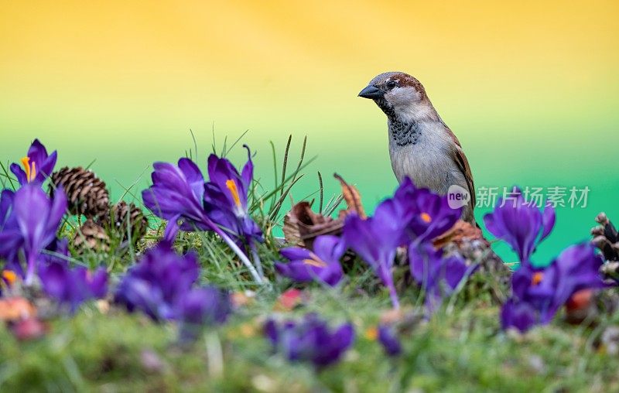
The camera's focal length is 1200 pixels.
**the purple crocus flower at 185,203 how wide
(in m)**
0.042 m.

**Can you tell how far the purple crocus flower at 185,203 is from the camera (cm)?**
76.0 cm.

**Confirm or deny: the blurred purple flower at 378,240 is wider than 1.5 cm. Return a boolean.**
True

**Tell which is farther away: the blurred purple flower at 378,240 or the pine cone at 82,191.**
The pine cone.

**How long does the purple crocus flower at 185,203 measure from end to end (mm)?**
101 mm.

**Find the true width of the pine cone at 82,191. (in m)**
0.030 m.

